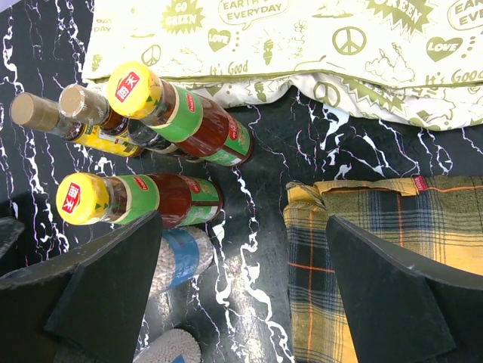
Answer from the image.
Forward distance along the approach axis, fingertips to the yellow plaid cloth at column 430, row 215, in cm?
5.6 cm
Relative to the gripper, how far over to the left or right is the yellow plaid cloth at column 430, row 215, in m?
Right 0.158 m
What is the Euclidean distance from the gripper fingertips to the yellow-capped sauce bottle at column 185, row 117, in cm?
10.0 cm
